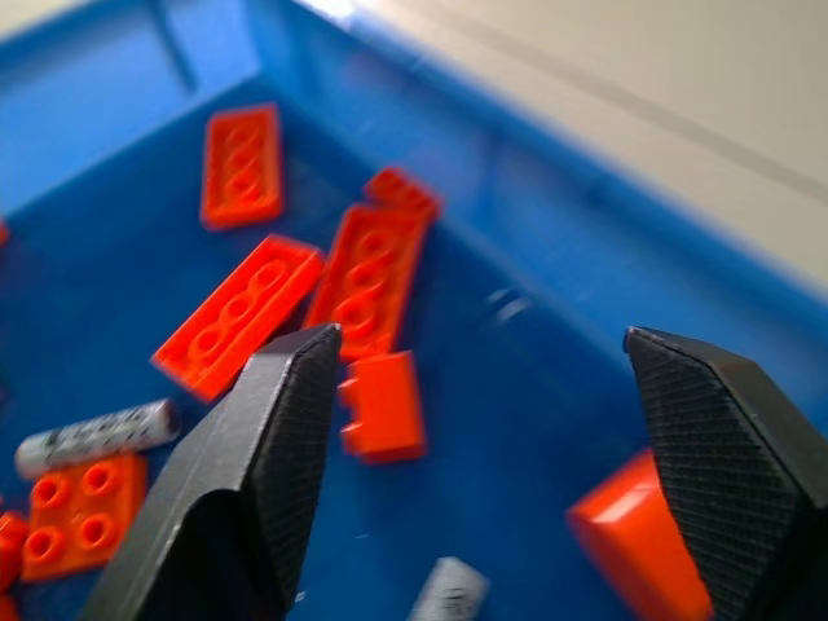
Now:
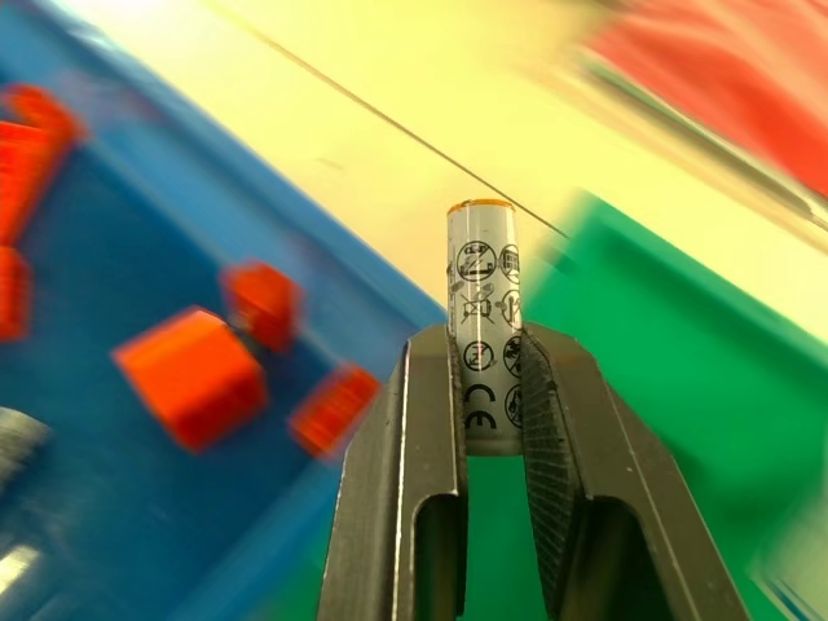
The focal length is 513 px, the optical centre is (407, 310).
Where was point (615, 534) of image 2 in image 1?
on the gripper
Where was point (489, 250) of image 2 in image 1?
out of view
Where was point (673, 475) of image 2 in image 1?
on the gripper
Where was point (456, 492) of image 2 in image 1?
on the gripper
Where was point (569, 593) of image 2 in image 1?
on the gripper
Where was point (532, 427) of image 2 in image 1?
on the gripper
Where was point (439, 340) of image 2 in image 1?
moved
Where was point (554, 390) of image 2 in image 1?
on the gripper
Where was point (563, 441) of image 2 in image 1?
on the gripper
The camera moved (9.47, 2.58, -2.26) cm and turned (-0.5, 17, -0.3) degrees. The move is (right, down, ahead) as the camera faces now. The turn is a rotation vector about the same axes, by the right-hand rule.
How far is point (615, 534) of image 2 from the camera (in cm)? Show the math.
Match in image 1: it moves with the camera, so can't triangulate
Depth by eye ≈ 5.7 cm
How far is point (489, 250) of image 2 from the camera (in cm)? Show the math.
Match in image 1: out of view, so can't triangulate
Depth by eye ≈ 9.7 cm
